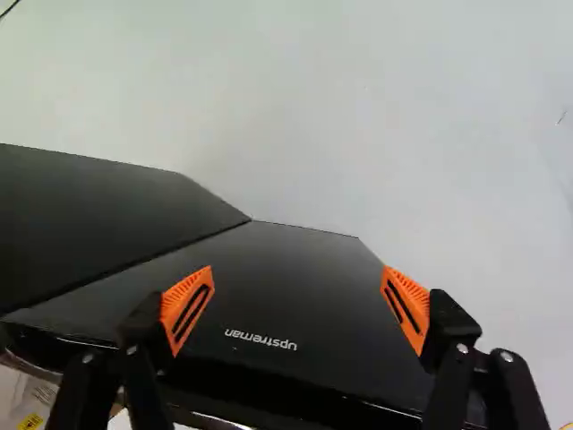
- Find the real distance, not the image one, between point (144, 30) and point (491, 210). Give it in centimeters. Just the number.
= 165.5
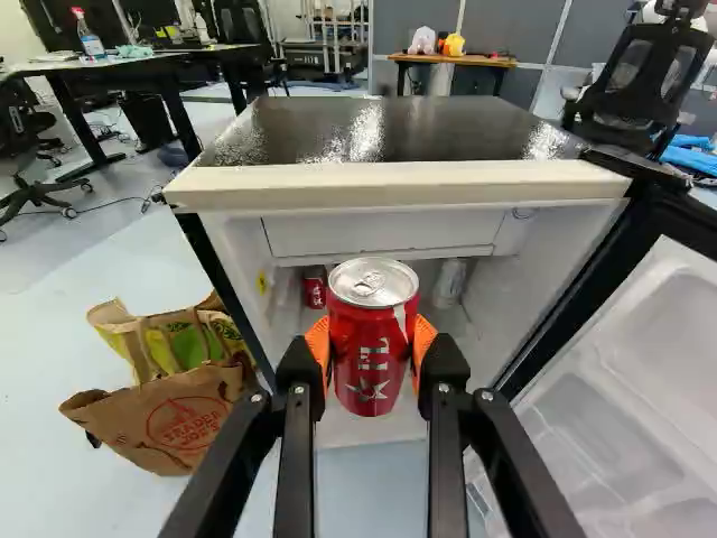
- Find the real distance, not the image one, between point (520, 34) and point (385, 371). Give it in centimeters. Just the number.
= 338.0
